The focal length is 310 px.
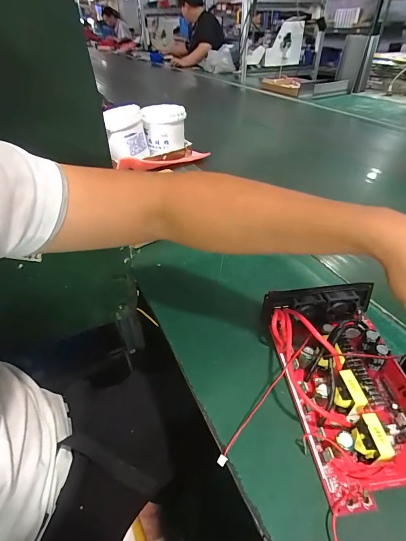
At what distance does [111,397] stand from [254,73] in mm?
2608

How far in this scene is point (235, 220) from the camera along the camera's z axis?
1.021 ft

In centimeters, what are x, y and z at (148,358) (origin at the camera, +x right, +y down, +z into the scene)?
(-12.2, 19.7, 69.1)

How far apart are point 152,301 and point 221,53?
95.39 inches

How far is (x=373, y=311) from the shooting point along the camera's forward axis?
425 millimetres

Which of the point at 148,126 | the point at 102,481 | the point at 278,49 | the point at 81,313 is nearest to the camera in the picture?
the point at 102,481

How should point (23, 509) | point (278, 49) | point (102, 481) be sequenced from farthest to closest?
1. point (278, 49)
2. point (102, 481)
3. point (23, 509)

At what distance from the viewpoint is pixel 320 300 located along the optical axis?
1.218 ft

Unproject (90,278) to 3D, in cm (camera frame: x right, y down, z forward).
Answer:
(-18.4, 1.3, 50.1)

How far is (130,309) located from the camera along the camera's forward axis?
60.5 cm

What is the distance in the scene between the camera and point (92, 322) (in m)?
0.566

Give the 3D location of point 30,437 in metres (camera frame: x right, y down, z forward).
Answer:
(-0.205, 0.199, 0.365)

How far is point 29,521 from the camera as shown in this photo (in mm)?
323

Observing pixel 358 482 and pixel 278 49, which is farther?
pixel 278 49

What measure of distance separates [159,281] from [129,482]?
0.291 metres

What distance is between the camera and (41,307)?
49.4 cm

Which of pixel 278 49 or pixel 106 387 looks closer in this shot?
pixel 106 387

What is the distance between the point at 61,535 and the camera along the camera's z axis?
368mm

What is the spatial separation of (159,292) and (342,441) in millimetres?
302

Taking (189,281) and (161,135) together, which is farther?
(161,135)

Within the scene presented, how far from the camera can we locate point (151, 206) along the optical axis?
31.6 centimetres

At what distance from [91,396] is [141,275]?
0.238 meters

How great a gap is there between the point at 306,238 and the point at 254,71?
260.2cm
